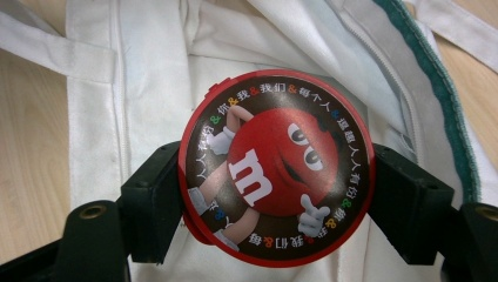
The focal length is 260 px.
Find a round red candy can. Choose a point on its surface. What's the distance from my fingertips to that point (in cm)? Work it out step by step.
Where the fingertips would meet: at (268, 155), depth ≈ 11.2 cm
Round red candy can: at (276, 168), depth ≈ 7.9 cm
Ahead = object depth − fingertip depth = 7.9 − 11.2 = -3.3 cm
Right of the fingertips ≈ 0.0 cm
Down from the fingertips ≈ 0.2 cm
Total distance = √(ahead² + right² + down²) = √((-3.3)² + 0.0² + 0.2²) = 3.3 cm
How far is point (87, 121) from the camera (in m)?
0.168
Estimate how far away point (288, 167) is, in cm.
7.9
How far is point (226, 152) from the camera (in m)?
0.080
